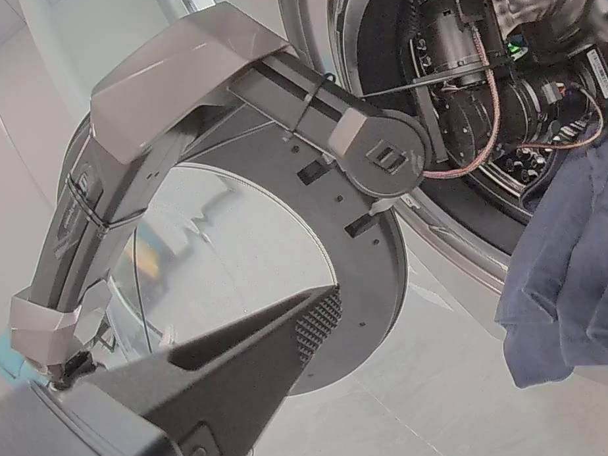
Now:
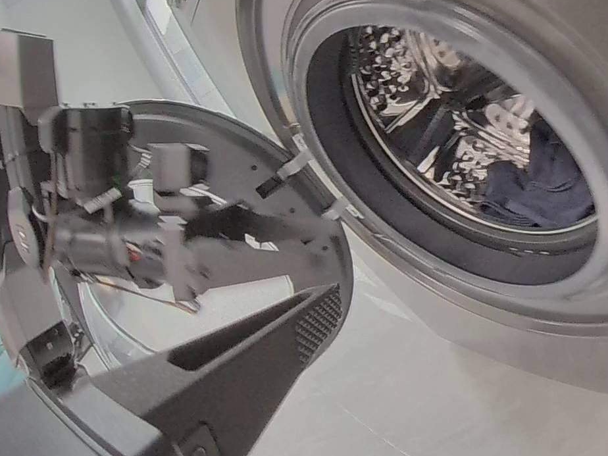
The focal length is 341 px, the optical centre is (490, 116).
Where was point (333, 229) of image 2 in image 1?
[385, 220]
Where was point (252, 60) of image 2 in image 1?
[295, 24]
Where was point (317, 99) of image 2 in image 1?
[369, 66]
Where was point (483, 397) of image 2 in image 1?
[538, 404]
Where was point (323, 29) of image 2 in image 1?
out of view
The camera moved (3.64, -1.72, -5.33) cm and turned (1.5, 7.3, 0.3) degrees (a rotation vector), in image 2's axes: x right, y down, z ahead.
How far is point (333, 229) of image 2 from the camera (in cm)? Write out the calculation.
Match in image 1: (385, 220)
Lens distortion: too large to triangulate
Estimated depth ≈ 39.0 cm
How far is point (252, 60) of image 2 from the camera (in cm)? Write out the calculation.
Match in image 1: (295, 24)
Lens distortion: too large to triangulate
Estimated depth ≈ 30.0 cm
